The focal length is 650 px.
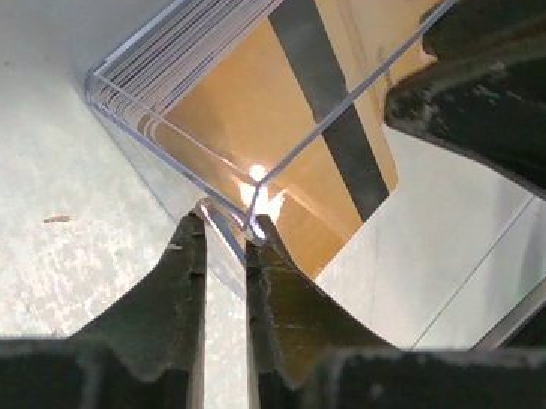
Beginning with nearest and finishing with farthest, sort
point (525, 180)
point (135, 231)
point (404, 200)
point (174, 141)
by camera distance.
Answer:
point (174, 141) → point (525, 180) → point (135, 231) → point (404, 200)

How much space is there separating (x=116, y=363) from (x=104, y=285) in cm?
14.8

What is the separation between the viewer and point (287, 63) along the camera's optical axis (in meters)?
0.15

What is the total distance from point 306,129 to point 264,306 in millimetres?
76

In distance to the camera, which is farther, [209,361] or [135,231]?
[135,231]

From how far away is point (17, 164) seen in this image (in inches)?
5.68

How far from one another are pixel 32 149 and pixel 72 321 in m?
0.06

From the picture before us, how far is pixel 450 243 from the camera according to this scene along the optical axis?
0.33m

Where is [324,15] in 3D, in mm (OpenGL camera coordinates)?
(12, 45, -150)

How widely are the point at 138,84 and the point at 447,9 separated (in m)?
0.09

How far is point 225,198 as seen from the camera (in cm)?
13.7

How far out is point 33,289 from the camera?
164 mm

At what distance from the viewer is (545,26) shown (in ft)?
0.43

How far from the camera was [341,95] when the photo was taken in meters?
0.16

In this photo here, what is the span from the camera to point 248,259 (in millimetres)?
115

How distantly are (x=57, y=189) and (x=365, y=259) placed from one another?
0.15 m

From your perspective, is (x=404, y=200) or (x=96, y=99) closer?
(x=96, y=99)

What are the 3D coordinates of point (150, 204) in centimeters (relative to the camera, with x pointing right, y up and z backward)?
(-3.4, 0.0, -17.8)

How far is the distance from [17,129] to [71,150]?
1.5 centimetres

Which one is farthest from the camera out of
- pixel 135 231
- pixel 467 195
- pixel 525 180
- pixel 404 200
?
pixel 467 195

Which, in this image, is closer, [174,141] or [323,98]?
[174,141]

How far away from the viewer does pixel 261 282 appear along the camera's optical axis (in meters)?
0.10

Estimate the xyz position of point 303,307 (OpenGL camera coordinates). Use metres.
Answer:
(0.004, -0.014, -0.093)
